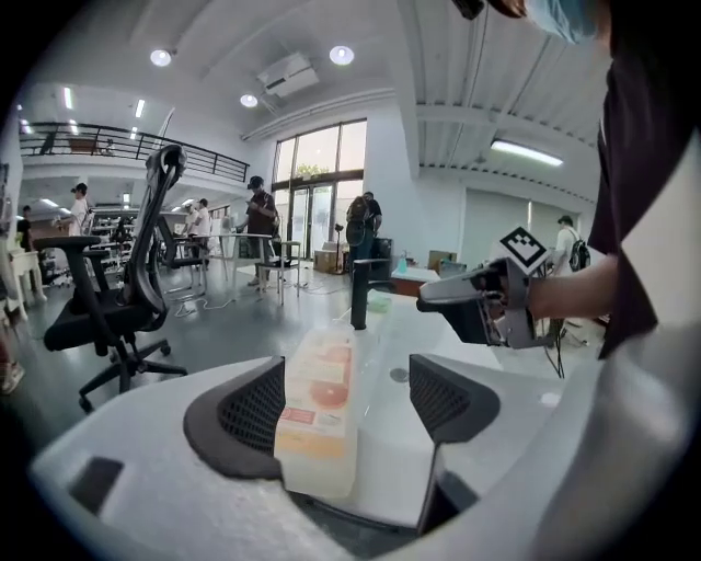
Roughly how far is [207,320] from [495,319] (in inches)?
70.36

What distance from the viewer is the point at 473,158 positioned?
2376 mm

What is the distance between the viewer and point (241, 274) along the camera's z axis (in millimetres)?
2880

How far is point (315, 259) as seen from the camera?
3.996 metres

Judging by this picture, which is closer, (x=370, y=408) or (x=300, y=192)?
(x=370, y=408)

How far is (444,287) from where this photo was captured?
202mm

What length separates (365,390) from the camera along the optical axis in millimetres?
359

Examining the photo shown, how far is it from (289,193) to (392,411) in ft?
19.277

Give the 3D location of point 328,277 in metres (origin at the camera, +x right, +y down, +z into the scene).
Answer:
(-0.463, 0.040, 3.254)

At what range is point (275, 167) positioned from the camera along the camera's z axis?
4972 millimetres

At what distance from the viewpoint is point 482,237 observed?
3136 millimetres

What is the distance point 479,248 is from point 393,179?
2.555 m

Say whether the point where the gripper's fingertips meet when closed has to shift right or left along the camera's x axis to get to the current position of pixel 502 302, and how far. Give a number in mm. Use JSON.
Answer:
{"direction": "right", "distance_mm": 189}

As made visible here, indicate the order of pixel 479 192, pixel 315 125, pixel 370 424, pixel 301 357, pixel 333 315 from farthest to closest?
pixel 315 125, pixel 479 192, pixel 333 315, pixel 370 424, pixel 301 357

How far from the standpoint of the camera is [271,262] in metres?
1.794

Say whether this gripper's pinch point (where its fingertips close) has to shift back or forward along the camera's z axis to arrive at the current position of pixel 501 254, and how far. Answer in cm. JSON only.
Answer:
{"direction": "forward", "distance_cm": 5.4}

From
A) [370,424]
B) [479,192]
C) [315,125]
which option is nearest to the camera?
[370,424]

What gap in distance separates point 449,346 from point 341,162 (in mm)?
5117

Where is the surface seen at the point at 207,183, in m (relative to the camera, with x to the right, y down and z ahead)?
(-4.458, -2.866, 3.762)

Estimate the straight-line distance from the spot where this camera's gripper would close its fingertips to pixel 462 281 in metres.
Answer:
0.164

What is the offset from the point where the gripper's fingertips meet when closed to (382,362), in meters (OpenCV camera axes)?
(0.086, 0.206, 0.348)

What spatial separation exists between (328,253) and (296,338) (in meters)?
2.849

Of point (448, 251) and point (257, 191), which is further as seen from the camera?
point (448, 251)

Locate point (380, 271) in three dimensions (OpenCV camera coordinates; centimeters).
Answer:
(61.1, -9.6, 341.9)

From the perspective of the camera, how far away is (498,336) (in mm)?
183

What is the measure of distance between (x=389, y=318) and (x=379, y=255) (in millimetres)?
2935

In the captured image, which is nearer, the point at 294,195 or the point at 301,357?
the point at 301,357
